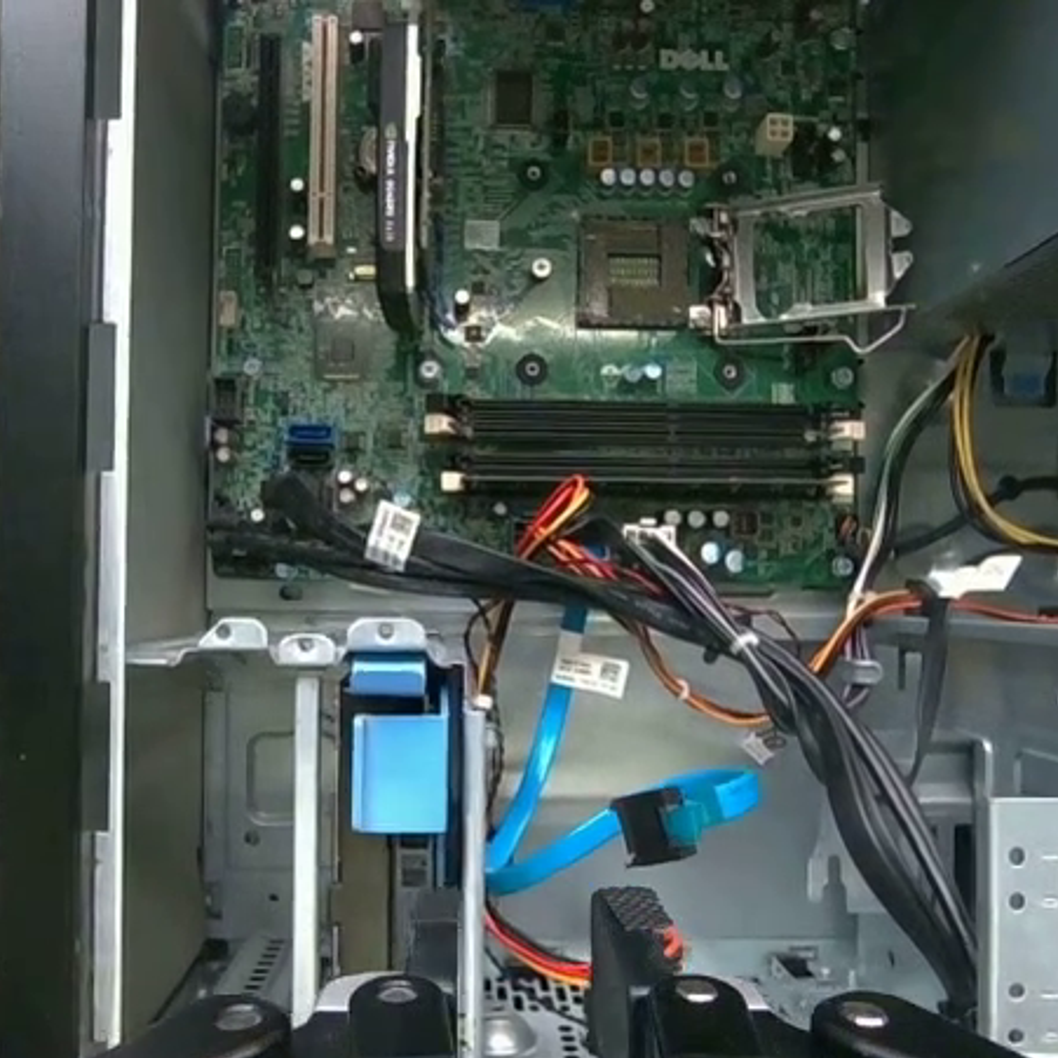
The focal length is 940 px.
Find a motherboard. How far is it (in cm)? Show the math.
Location: (493, 282)
Edge pixels: (216, 276), (856, 296)
Size in the image = √((856 - 216)² + (296 - 276)²) = 640 px
True size ≈ 24.1 cm
Distance from the camera = focal length × true size / size in the image = 940 × 24.1 / 640 = 35.4 cm
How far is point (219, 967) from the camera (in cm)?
33.8
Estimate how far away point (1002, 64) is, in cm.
27.7
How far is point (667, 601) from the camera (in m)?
0.300
